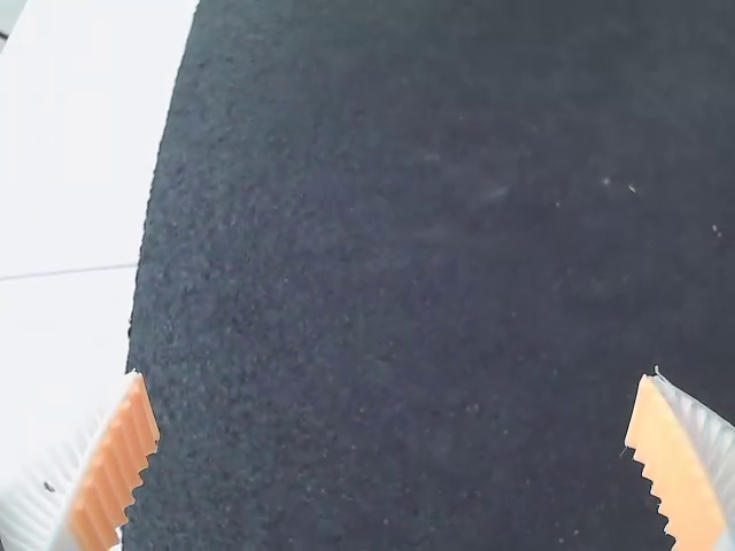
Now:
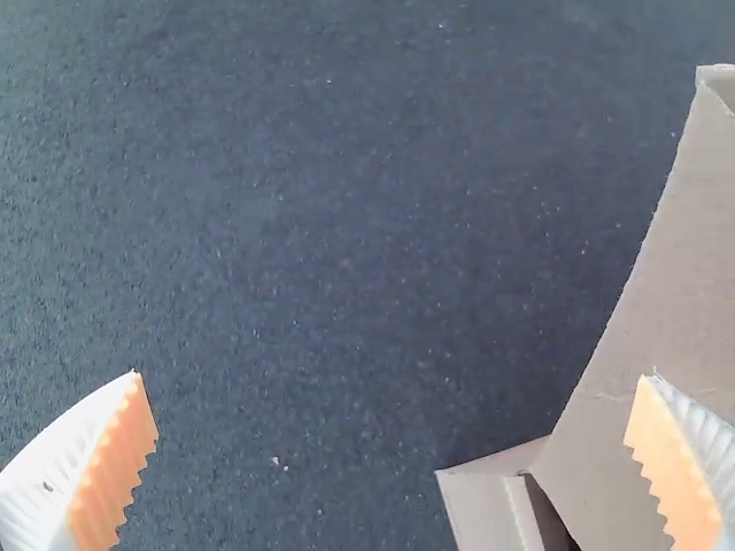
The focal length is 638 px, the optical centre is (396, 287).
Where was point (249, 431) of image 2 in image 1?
[699, 208]
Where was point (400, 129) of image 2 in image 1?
out of view
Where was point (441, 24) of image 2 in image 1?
out of view
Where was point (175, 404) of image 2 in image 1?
[655, 183]
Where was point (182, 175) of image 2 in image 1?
[650, 67]
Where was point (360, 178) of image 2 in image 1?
out of view
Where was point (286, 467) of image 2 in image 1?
[719, 233]
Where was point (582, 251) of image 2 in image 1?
out of view
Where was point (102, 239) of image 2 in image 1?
[603, 87]
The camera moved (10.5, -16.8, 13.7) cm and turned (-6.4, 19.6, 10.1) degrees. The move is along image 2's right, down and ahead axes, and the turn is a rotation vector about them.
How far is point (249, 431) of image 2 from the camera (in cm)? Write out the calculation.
Same point in image 1: (699, 208)
Lens distortion: too large to triangulate
Depth ≈ 24.1 cm
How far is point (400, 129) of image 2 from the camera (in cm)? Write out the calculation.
Same point in image 1: out of view, so can't triangulate
Depth ≈ 29.0 cm
